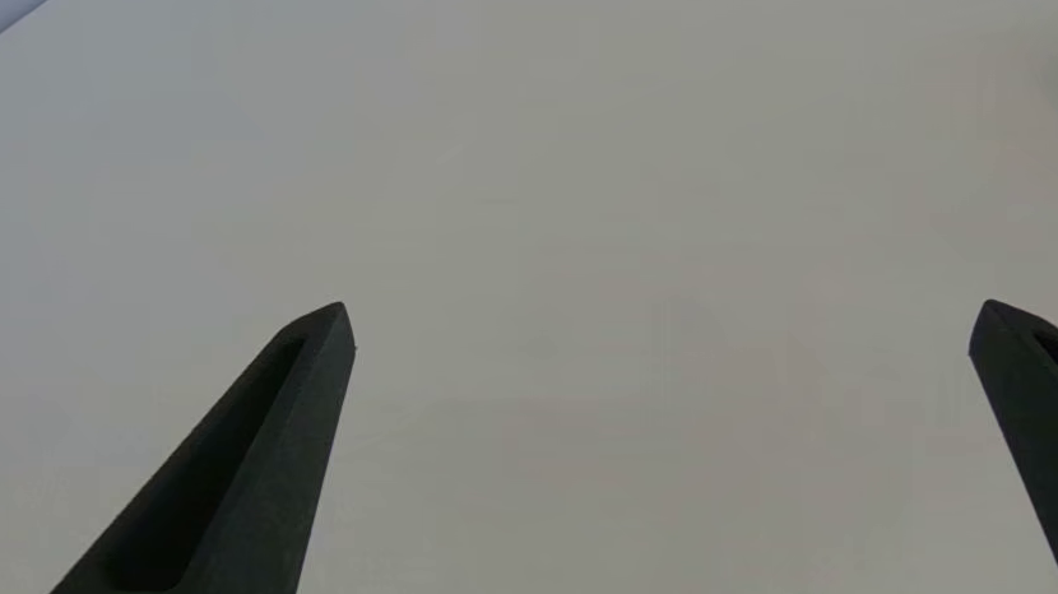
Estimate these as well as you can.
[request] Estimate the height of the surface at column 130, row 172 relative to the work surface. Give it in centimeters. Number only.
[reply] 0.0
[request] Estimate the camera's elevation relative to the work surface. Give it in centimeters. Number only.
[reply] 17.4
